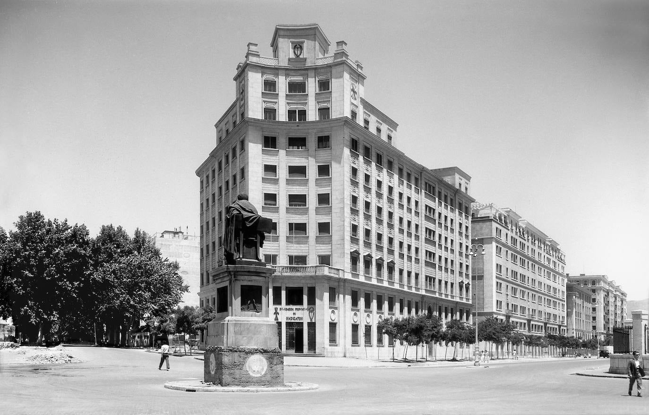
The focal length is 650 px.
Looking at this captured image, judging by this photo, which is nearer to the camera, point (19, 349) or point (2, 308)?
point (19, 349)

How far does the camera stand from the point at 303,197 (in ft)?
207

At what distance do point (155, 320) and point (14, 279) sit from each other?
18.9 meters

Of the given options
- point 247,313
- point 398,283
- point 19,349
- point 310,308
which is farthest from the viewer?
point 398,283

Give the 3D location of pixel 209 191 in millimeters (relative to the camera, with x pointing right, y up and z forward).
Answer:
(-13237, 1856, 75062)

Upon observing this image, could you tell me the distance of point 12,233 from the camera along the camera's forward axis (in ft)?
211

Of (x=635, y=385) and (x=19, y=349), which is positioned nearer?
(x=635, y=385)

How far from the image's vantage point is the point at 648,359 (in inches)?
1359

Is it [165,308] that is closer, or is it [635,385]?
[635,385]

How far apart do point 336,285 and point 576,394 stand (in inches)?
1566

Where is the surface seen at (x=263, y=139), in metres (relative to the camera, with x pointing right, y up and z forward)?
(-5.89, 6.65, 63.06)

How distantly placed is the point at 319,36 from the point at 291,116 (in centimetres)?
943

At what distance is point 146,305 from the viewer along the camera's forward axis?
72375 millimetres

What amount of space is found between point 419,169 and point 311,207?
21.7 meters

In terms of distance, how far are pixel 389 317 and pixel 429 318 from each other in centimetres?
409

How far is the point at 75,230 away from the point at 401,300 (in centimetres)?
3610

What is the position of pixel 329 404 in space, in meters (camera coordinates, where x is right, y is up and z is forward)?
(0.14, -5.23, 17.22)

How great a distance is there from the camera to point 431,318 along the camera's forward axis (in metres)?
66.5

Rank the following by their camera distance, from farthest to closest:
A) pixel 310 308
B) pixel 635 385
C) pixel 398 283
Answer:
pixel 398 283
pixel 310 308
pixel 635 385

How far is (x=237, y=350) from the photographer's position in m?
21.3

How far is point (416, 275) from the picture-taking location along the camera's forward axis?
259 ft

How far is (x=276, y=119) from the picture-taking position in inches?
2494

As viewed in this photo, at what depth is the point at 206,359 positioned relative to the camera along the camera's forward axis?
2272cm
